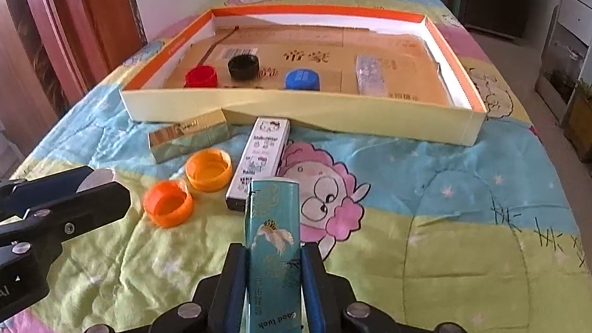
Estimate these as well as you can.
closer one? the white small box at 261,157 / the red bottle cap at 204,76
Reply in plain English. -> In the depth comparison of the white small box at 261,157 and the red bottle cap at 204,76, the closer one is the white small box.
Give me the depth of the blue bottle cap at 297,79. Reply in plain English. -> The blue bottle cap at 297,79 lies at roughly 25.1 cm from the camera.
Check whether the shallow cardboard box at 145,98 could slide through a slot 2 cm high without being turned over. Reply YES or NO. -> NO
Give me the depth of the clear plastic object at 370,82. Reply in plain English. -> The distance between the camera and the clear plastic object at 370,82 comes out to 23.1 cm.
